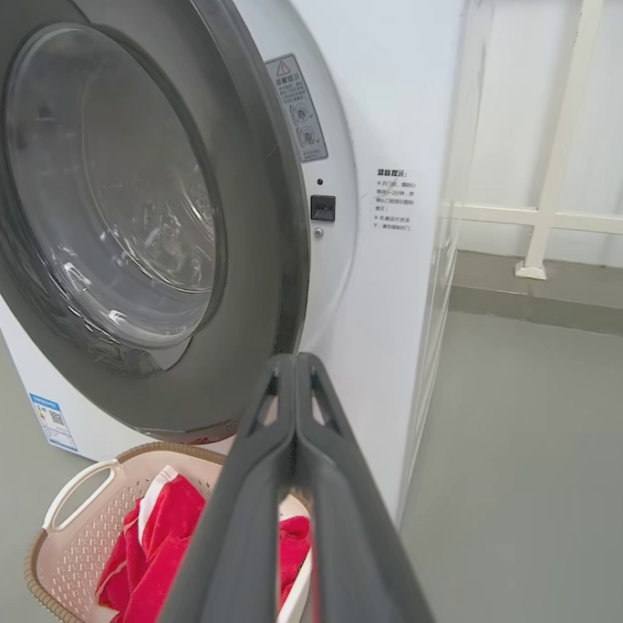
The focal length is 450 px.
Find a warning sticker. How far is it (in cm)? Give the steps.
Location: (300, 108)
Endpoints: (279, 56), (318, 159)
Size in pixels = sqrt((318 - 279)**2 + (159 - 56)**2) = 110 px
True size ~ 8.7 cm
Depth = focal length * true size / size in pixels = 450 * 8.7 / 110 = 35.6 cm
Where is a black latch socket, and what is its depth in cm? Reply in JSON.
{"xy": [322, 207], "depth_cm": 40.8}
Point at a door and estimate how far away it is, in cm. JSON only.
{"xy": [108, 202], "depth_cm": 55.7}
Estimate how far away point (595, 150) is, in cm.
113.5
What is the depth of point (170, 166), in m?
0.476
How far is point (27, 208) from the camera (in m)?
0.542
